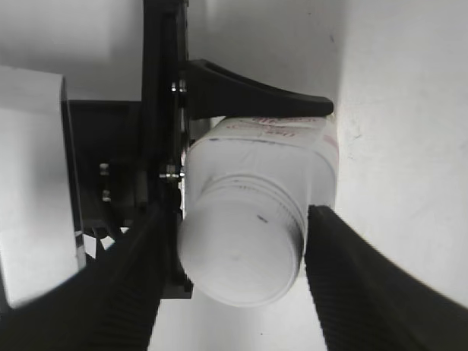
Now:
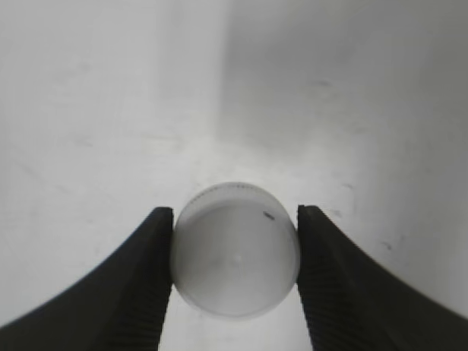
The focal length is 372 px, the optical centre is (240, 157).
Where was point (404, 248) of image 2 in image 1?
out of view
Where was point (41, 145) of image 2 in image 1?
out of view
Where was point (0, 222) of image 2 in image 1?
[420, 149]
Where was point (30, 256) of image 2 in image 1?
[444, 183]
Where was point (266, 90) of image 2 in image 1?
out of view
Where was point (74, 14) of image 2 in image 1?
out of view
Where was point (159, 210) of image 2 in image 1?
on the gripper
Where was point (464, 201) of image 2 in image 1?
out of view
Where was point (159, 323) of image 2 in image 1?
on the gripper
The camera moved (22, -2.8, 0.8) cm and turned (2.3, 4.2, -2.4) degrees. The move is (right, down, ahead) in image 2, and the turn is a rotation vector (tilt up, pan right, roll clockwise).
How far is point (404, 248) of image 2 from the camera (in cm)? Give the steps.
In image 1: out of view, so can't triangulate
Depth by eye ≈ 17.5 cm
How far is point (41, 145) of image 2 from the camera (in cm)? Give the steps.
In image 1: out of view, so can't triangulate
Depth by eye ≈ 19.0 cm
